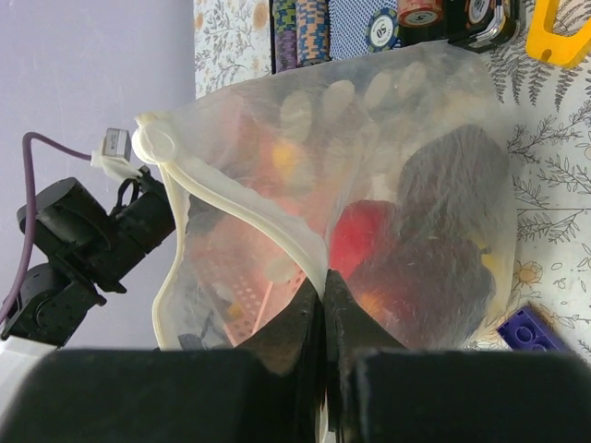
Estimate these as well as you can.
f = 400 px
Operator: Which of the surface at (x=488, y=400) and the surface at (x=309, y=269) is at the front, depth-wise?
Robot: surface at (x=488, y=400)
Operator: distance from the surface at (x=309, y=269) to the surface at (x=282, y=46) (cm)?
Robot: 41.1
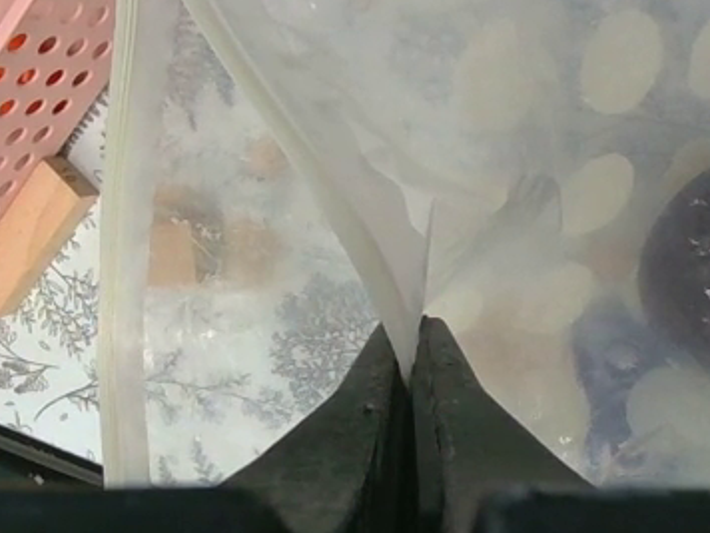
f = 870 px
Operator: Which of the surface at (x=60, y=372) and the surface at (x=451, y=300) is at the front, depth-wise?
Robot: surface at (x=451, y=300)
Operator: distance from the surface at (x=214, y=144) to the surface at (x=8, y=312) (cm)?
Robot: 13.3
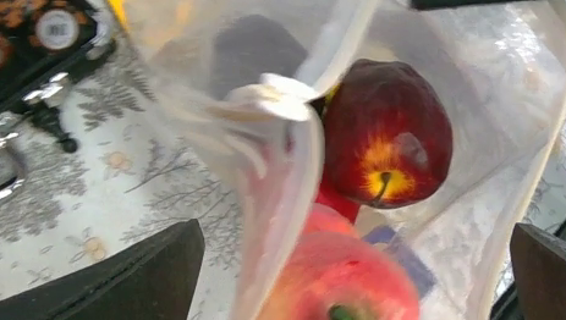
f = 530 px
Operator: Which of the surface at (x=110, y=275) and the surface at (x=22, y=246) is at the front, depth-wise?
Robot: surface at (x=110, y=275)
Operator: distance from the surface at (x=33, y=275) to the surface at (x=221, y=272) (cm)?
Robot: 11.7
